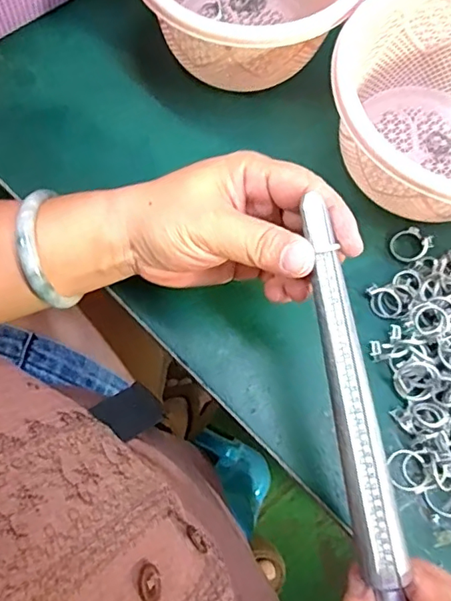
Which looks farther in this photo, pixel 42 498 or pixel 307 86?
pixel 307 86

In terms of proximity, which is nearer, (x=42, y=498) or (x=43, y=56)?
(x=42, y=498)

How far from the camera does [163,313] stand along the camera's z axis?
33.5cm

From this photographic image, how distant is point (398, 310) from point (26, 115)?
0.290m

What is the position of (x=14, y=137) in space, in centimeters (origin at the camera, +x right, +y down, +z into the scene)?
(-15.5, -11.9, 36.7)

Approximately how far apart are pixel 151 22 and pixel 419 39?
187 mm

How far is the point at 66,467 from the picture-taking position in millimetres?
190

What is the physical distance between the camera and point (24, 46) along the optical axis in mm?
382

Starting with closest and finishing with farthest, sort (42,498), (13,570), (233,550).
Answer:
(13,570) < (42,498) < (233,550)

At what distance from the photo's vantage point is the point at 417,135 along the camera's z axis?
37.6cm

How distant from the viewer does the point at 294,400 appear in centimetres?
32.5

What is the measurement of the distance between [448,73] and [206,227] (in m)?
0.238

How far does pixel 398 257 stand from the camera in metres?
0.351

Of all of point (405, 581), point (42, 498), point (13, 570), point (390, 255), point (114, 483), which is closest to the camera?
point (13, 570)

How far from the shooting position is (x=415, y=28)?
336 mm

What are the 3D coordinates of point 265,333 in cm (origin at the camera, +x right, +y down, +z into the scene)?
(2.4, 2.0, 33.8)

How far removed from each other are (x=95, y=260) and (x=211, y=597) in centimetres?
16.5

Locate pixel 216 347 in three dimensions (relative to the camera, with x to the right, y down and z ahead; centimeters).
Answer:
(-0.7, 2.9, 33.4)

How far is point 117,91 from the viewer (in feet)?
1.228

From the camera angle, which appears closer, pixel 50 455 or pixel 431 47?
pixel 50 455

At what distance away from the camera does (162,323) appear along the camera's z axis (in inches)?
13.13

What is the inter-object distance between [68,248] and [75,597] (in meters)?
0.164

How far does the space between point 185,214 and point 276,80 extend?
0.172 meters
